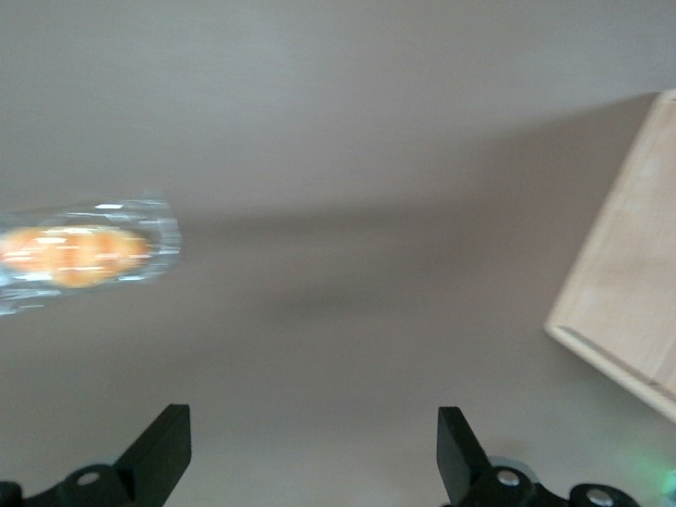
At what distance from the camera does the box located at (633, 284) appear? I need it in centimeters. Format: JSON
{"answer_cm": 48.5}
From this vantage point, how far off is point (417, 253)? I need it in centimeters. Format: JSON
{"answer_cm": 51.1}
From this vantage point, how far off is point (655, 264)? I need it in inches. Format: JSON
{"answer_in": 18.3}
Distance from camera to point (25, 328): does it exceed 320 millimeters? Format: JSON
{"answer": true}
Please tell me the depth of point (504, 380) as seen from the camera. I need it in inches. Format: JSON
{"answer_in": 23.0}
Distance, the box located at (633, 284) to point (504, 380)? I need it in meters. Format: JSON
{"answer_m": 0.206}
